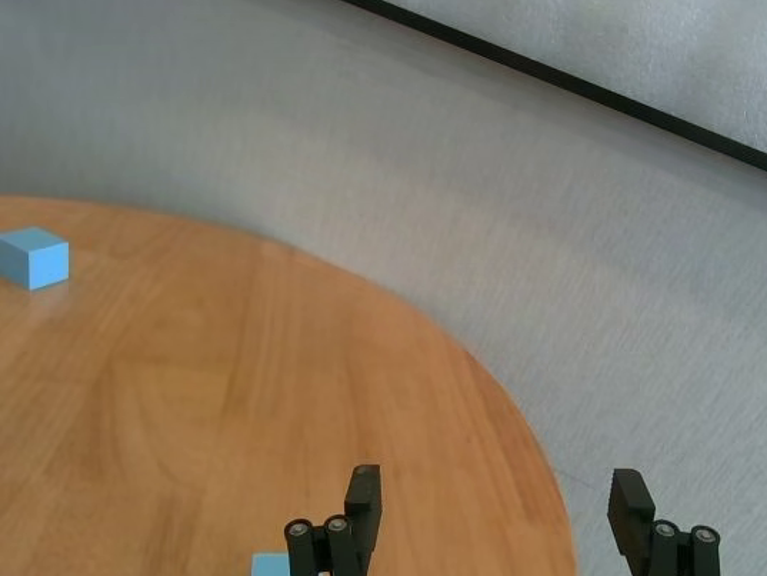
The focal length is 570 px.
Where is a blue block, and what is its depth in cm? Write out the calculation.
Location: (33, 253)
Edge pixels: (34, 227), (34, 289)
Span in pixels = 289 − 227 = 62 px
Physical span ≈ 4.5 cm
Distance from the camera = focal length × physical span ÷ span in pixels = 570 × 4.5 ÷ 62 = 41.4 cm
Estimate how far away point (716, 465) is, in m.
0.557
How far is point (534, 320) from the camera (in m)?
0.553
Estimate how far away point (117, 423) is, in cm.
31.9
